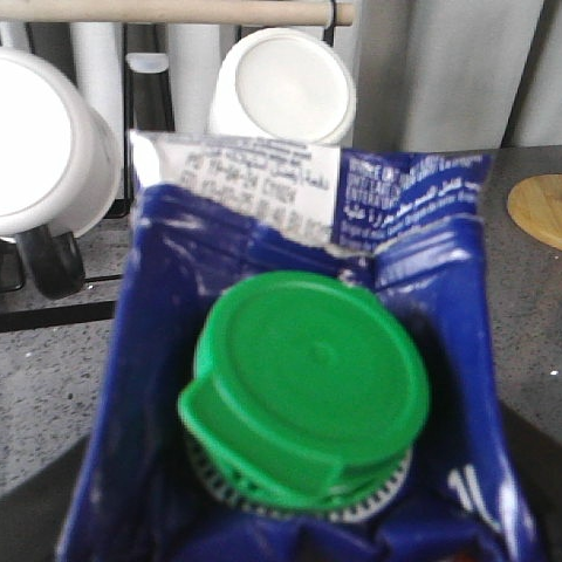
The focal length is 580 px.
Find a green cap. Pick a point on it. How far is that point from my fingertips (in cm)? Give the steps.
Where the fingertips would meet: pixel (312, 421), depth ≈ 11.6 cm
Green cap: pixel (306, 401), depth ≈ 7.3 cm
Ahead = object depth - fingertip depth = 7.3 - 11.6 = -4.3 cm
Right of the fingertips ≈ -0.1 cm
Down from the fingertips ≈ -1.5 cm
Distance = sqrt(ahead^2 + right^2 + down^2) = sqrt((-4.3)^2 + (-0.1)^2 + (-1.5)^2) = 4.6 cm
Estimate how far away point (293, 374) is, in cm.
7.5
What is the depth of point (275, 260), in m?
0.09
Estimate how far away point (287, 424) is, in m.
0.07
